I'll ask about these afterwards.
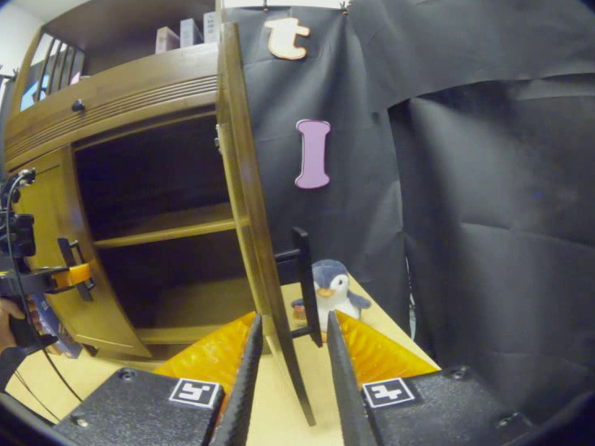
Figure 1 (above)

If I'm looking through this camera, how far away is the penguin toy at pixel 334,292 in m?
It's roughly 0.55 metres from the lens.
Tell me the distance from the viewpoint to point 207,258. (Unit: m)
It's about 0.77 metres away.
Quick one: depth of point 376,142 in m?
1.05 metres, roughly.
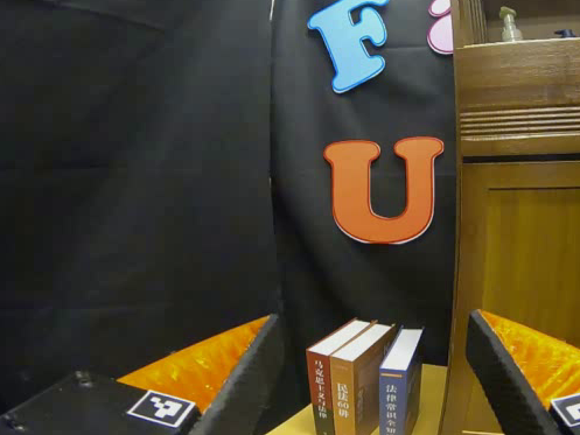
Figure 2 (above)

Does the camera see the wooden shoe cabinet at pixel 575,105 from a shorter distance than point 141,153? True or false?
true
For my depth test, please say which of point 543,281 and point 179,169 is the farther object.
Point 179,169, it's more distant.
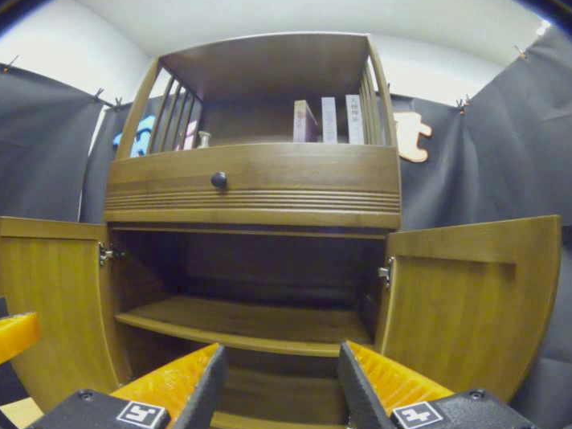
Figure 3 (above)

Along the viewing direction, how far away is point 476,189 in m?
0.91 metres or so.
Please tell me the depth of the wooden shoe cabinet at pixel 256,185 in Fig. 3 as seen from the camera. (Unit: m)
Depth: 0.38 metres.
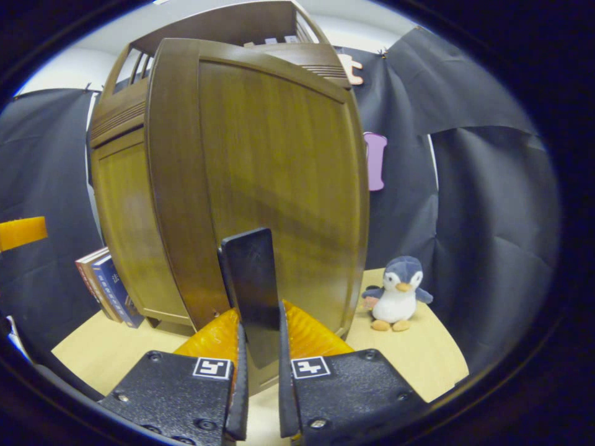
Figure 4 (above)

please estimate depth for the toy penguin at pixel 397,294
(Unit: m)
Approximately 0.43 metres.
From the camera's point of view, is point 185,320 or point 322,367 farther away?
The more distant is point 185,320.
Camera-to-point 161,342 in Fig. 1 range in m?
Roughly 0.50 metres from the viewpoint.
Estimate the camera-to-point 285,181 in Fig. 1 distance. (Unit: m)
The depth is 1.05 metres.
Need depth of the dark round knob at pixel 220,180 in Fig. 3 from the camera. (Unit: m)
The dark round knob at pixel 220,180 in Fig. 3 sits about 0.38 metres away.
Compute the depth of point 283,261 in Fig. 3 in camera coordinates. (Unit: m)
The camera is 0.64 metres from point 283,261 in Fig. 3.
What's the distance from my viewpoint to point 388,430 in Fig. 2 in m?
0.52 metres, roughly.
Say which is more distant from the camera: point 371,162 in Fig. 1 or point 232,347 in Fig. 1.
Point 371,162 in Fig. 1 is deeper.
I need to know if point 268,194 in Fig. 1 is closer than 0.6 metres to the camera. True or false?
false
